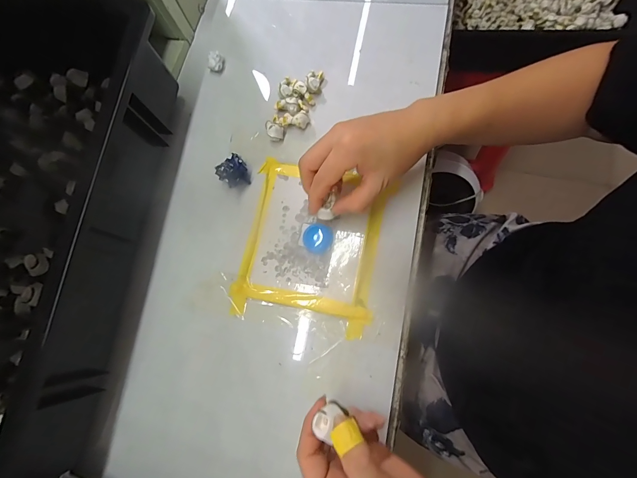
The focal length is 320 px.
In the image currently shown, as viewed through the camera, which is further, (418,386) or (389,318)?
(418,386)

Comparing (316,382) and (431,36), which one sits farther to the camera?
(431,36)

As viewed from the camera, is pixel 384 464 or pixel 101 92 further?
pixel 101 92

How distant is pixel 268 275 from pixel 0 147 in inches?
13.71

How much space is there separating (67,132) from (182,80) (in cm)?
14.4

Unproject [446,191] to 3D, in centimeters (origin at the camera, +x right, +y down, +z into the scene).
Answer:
(33.6, -12.4, 84.1)

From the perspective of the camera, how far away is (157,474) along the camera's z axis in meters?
0.291

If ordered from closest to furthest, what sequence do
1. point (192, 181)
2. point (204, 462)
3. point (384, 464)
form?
point (384, 464) < point (204, 462) < point (192, 181)

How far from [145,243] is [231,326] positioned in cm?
17.2

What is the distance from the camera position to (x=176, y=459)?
0.963 ft

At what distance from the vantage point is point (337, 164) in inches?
10.73

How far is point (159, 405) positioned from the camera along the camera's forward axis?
315 millimetres

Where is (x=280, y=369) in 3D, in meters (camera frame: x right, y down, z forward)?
(-0.036, 0.126, 0.307)

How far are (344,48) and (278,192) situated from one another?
0.195 m

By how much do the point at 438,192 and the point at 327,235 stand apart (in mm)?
612

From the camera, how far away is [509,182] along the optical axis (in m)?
1.008

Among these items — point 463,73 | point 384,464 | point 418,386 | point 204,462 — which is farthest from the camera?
point 463,73

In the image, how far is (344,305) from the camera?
0.310 meters

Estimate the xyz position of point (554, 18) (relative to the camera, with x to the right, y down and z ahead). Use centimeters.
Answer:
(41.8, -39.0, 56.7)

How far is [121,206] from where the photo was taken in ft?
1.279

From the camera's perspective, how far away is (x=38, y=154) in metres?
0.366

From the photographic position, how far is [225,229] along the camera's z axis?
351mm

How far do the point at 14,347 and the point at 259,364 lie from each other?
238mm
